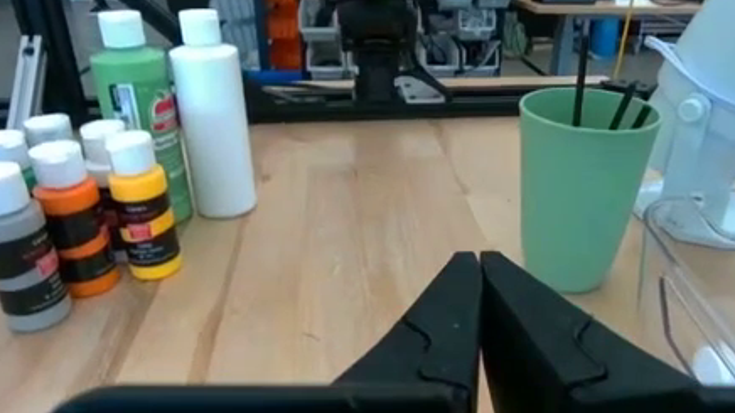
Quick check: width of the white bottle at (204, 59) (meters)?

0.048 meters

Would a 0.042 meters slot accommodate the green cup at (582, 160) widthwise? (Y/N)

N

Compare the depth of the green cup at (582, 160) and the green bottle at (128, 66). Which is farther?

the green bottle

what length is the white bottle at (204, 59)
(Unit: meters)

0.161 meters

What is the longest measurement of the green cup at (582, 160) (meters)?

0.135 meters

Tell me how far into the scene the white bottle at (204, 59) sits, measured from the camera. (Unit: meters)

0.398 meters

